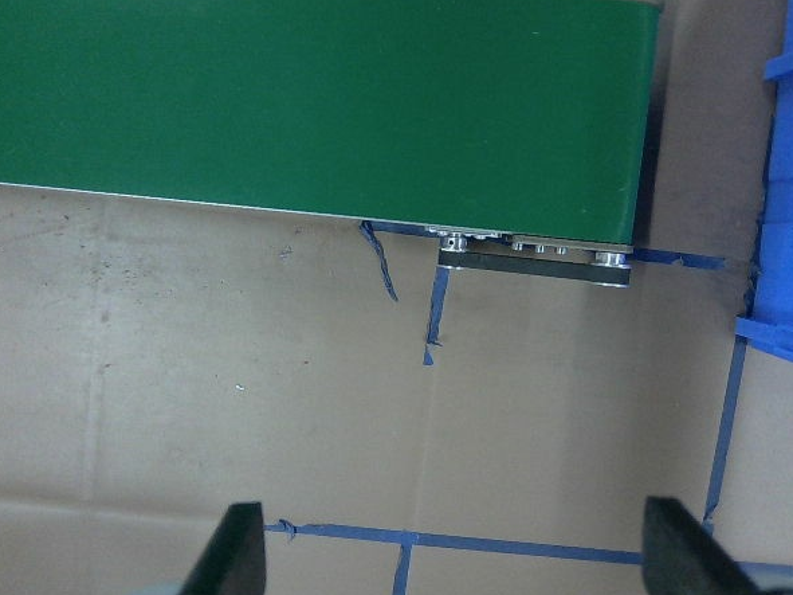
How much lateral travel brings the tool tip in line with the blue bin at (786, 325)?
Answer:
Right 0.251 m.
What forward advance puts the fingertips level with the blue bin?
Answer:
0.271 m.
